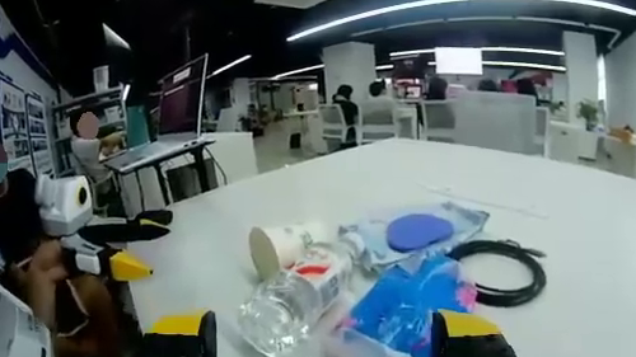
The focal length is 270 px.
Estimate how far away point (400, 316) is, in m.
0.17
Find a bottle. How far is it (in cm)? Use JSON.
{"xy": [285, 308], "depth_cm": 21.3}
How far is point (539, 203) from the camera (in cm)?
43.2
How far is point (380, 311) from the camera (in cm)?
19.0
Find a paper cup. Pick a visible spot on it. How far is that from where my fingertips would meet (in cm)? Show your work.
Where the fingertips would meet: pixel (343, 304), depth ≈ 12.8 cm
Paper cup: pixel (276, 247), depth ≈ 27.7 cm
Forward = object depth - fingertip depth = 27.7 - 12.8 = 14.9 cm
Right of the fingertips ≈ -5.9 cm
Down from the fingertips ≈ 0.0 cm
Straight-line distance = sqrt(forward^2 + right^2 + down^2) = sqrt(14.9^2 + (-5.9)^2 + 0.0^2) = 16.0 cm
